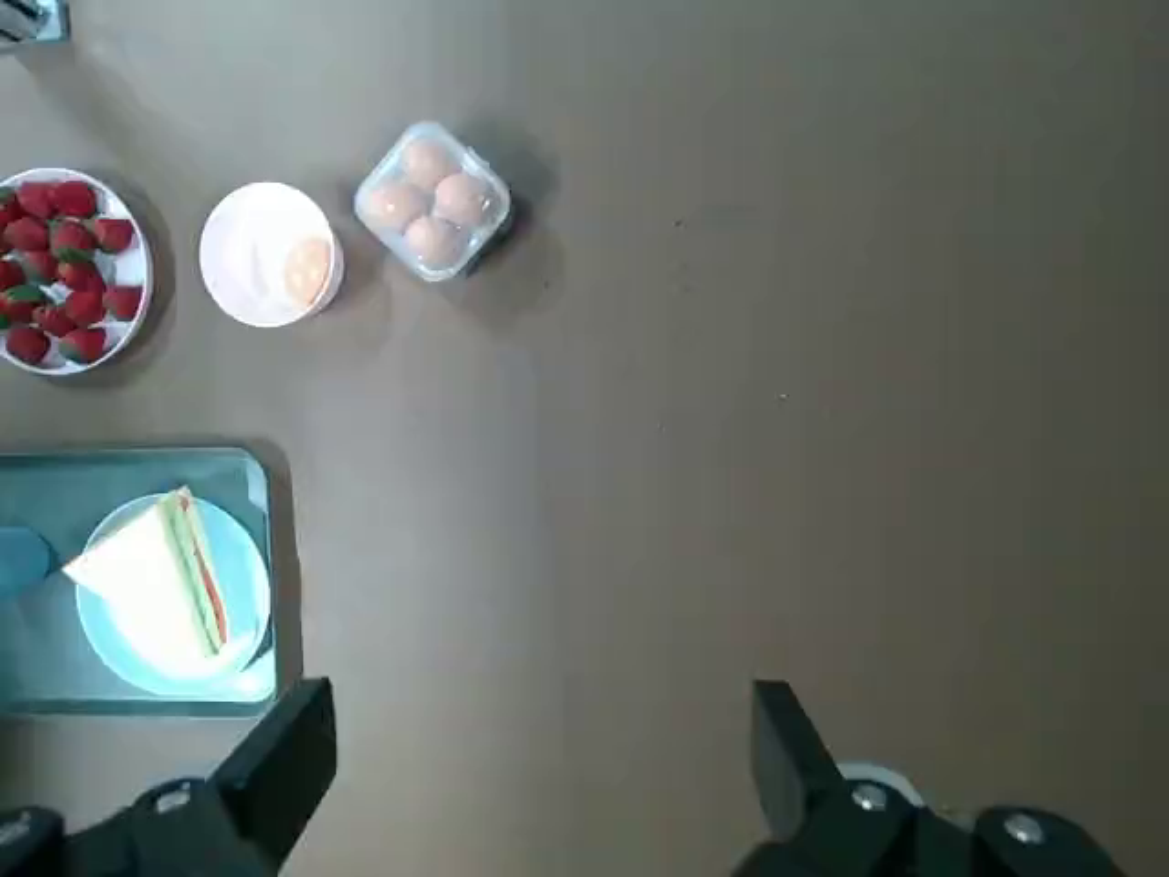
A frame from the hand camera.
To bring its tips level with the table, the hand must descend 18 in.
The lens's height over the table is 24 in.
